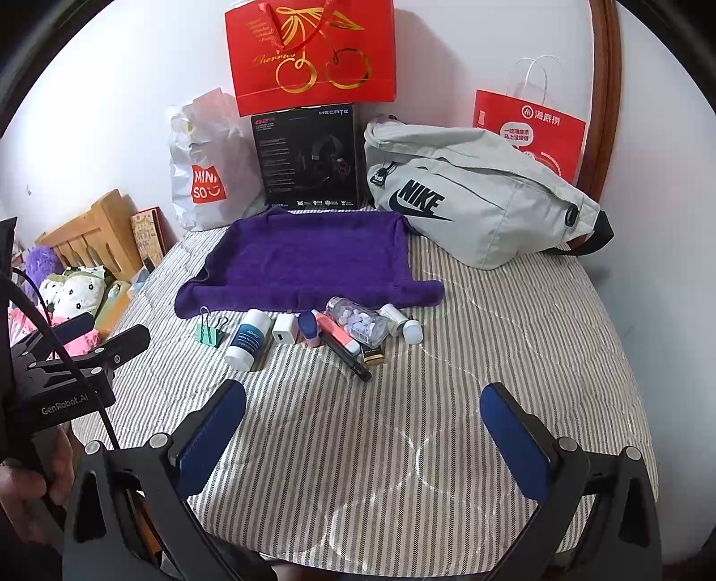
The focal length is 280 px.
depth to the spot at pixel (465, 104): 0.44 meters
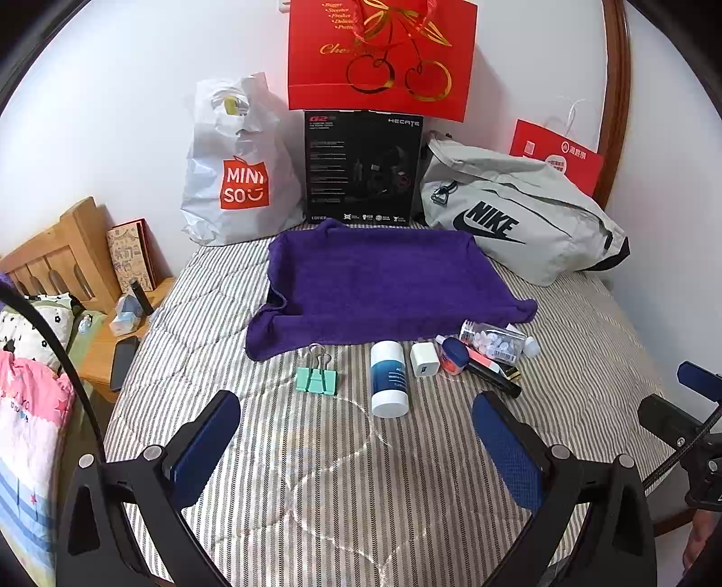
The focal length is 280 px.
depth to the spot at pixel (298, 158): 0.46 meters
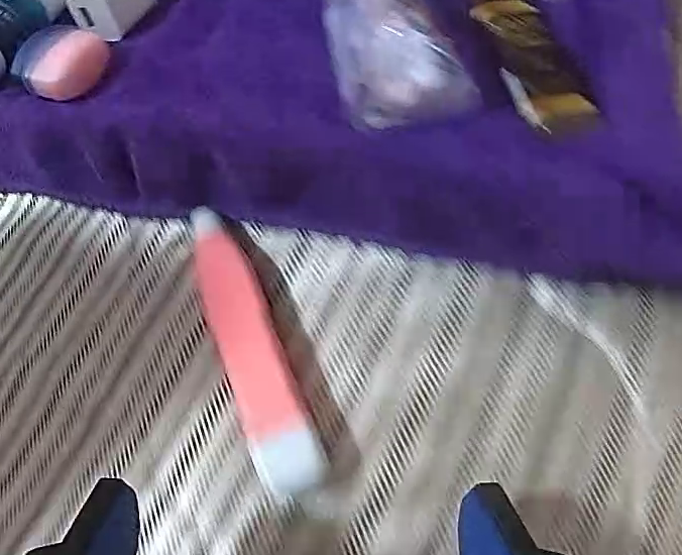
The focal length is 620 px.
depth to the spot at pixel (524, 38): 0.19 meters
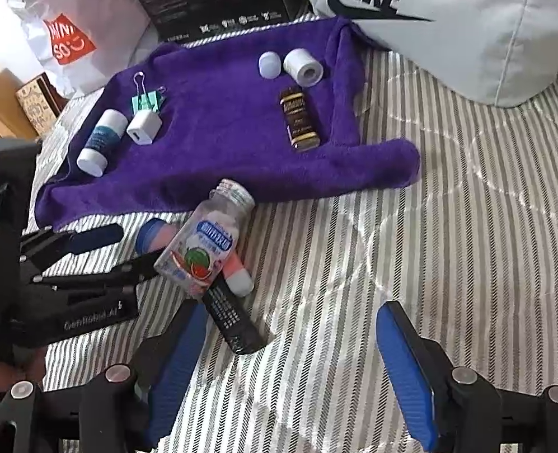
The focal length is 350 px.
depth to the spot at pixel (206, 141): 0.32 meters
